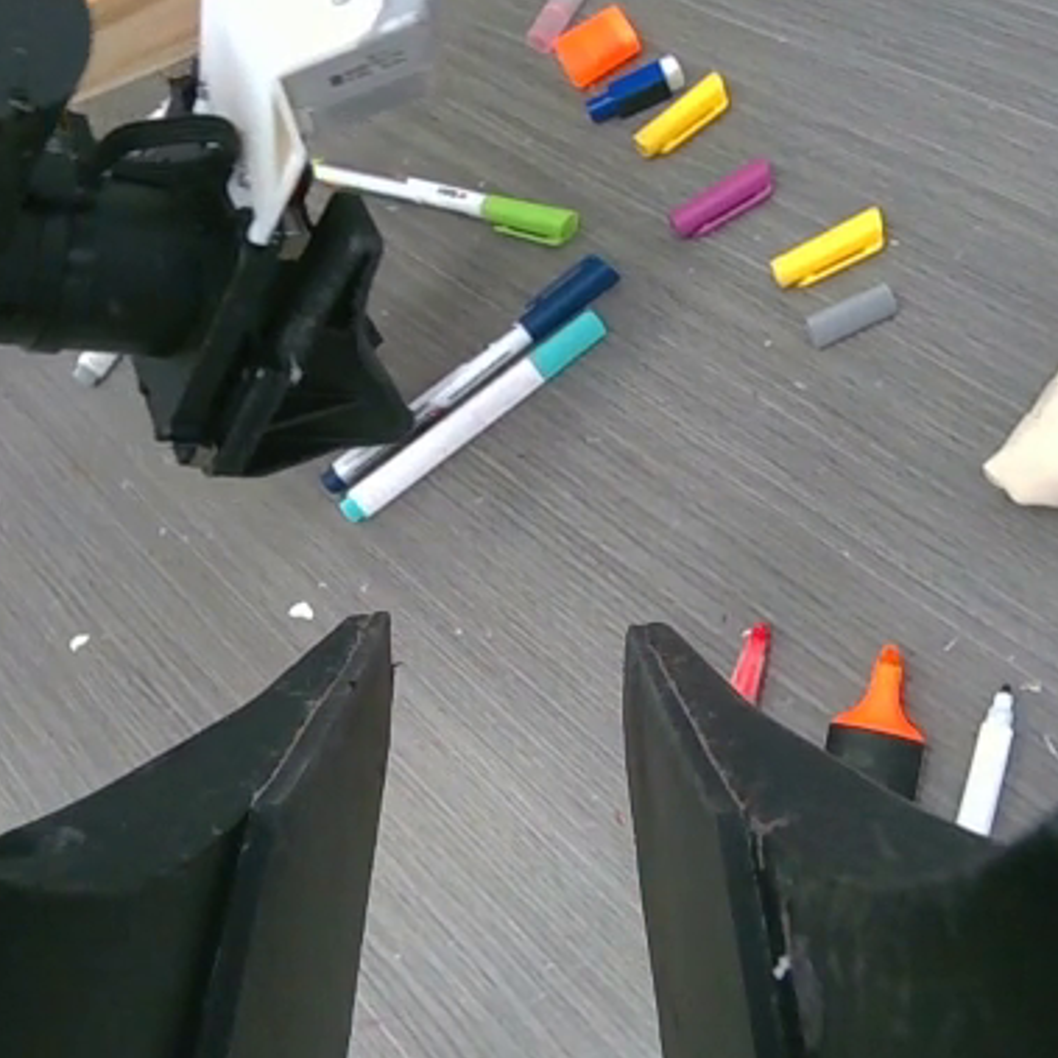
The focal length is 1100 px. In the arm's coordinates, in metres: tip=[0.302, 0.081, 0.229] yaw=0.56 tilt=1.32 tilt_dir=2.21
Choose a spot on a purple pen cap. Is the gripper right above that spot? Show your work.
Purple pen cap: at (743, 191)
Spot straight below the gripper: (731, 853)
Offset right in the image: about 0.027 m
Offset up in the image: about 0.238 m
Image right, in the arm's axes = (cos(yaw), sin(yaw)) = (cos(0.56), sin(0.56)) = (0.847, 0.531)
Image up, in the arm's axes = (-sin(yaw), cos(yaw)) = (-0.531, 0.847)
Move = offset right * image right + offset up * image up = 0.027 * (0.847, 0.531) + 0.238 * (-0.531, 0.847) = (-0.104, 0.216) m
Goal = tip + move = (0.302, 0.081) + (-0.104, 0.216) = (0.198, 0.297) m
Distance to move = sqrt((-0.104)^2 + 0.216^2) = 0.240 m
Lined up (within 0.02 m)? 0.240 >= 0.02, so no
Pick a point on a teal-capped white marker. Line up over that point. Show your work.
Teal-capped white marker: at (582, 333)
Spot straight below the gripper: (731, 853)
Offset right in the image: about -0.039 m
Offset up in the image: about 0.191 m
Image right, in the arm's axes = (cos(yaw), sin(yaw)) = (cos(0.56), sin(0.56)) = (0.847, 0.531)
Image up, in the arm's axes = (-sin(yaw), cos(yaw)) = (-0.531, 0.847)
Move = offset right * image right + offset up * image up = -0.039 * (0.847, 0.531) + 0.191 * (-0.531, 0.847) = (-0.134, 0.141) m
Goal = tip + move = (0.302, 0.081) + (-0.134, 0.141) = (0.168, 0.222) m
Distance to move = sqrt((-0.134)^2 + 0.141^2) = 0.195 m
Already lined up (within 0.02 m)? 0.195 >= 0.02, so no
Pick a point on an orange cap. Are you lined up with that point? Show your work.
Orange cap: at (601, 40)
Spot straight below the gripper: (731, 853)
Offset right in the image: about -0.023 m
Offset up in the image: about 0.328 m
Image right, in the arm's axes = (cos(yaw), sin(yaw)) = (cos(0.56), sin(0.56)) = (0.847, 0.531)
Image up, in the arm's axes = (-sin(yaw), cos(yaw)) = (-0.531, 0.847)
Move = offset right * image right + offset up * image up = -0.023 * (0.847, 0.531) + 0.328 * (-0.531, 0.847) = (-0.194, 0.266) m
Goal = tip + move = (0.302, 0.081) + (-0.194, 0.266) = (0.108, 0.347) m
Distance to move = sqrt((-0.194)^2 + 0.266^2) = 0.329 m
Lined up (within 0.02 m)? 0.329 >= 0.02, so no
